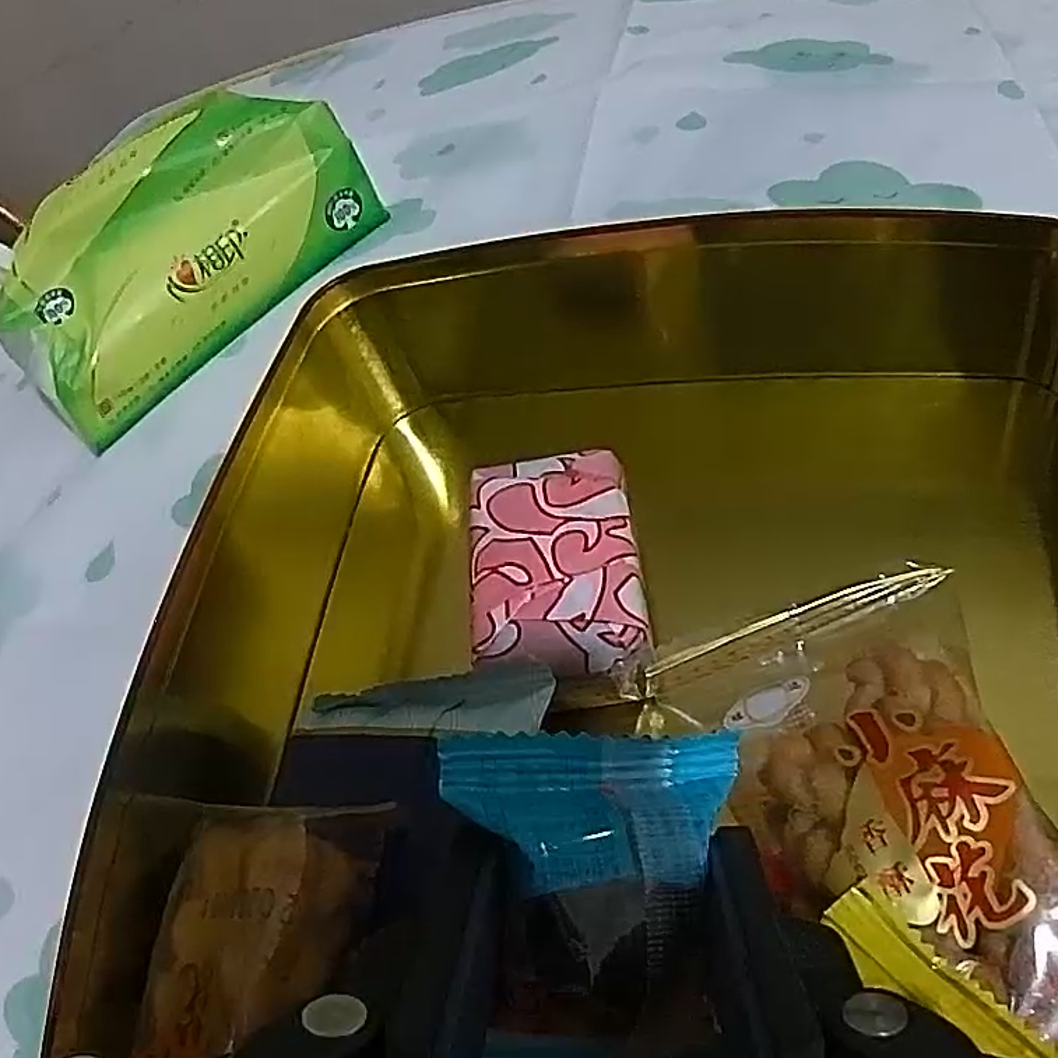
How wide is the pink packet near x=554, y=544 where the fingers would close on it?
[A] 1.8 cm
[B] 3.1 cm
B
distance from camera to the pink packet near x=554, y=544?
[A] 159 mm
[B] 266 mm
A
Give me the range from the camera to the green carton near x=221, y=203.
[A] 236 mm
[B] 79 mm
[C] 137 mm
A
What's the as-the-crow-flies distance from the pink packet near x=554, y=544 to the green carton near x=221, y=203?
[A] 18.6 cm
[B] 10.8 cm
A
